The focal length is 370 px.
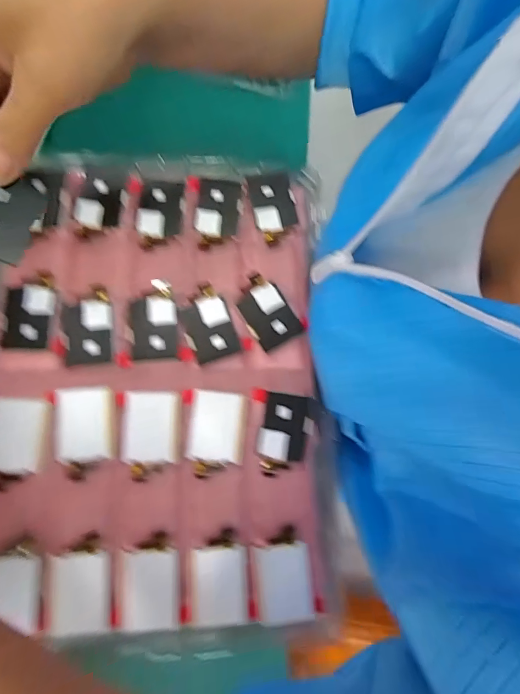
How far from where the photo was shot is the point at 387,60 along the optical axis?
24.3cm

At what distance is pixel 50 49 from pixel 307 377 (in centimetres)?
23.1

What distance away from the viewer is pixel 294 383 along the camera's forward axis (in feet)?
0.887

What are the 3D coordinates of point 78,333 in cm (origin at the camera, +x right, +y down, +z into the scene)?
(-12.9, -1.0, 25.1)

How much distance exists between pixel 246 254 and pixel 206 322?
0.207 feet

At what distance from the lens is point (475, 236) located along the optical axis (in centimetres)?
19.1

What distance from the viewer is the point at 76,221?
26.1 centimetres

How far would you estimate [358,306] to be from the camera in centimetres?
21.1

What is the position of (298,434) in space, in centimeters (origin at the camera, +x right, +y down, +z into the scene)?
(2.6, 6.1, 26.4)

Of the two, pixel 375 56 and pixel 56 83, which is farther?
pixel 375 56

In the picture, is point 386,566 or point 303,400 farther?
point 303,400

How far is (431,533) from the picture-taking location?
0.511 ft

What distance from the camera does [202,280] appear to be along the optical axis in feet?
0.895

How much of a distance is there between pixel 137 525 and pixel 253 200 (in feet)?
0.816

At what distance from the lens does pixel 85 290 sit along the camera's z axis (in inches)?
10.11

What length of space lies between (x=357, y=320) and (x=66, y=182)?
0.232 meters

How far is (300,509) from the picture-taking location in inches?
10.26

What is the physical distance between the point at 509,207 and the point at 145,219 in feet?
0.734

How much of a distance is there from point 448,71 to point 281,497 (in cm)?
27.3

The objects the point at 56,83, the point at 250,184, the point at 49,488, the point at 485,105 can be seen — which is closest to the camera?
the point at 485,105

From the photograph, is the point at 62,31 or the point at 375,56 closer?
the point at 62,31

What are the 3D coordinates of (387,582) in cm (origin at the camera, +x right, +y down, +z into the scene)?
(5.1, 9.5, 15.6)

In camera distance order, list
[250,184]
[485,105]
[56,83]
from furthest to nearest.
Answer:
[250,184] → [56,83] → [485,105]
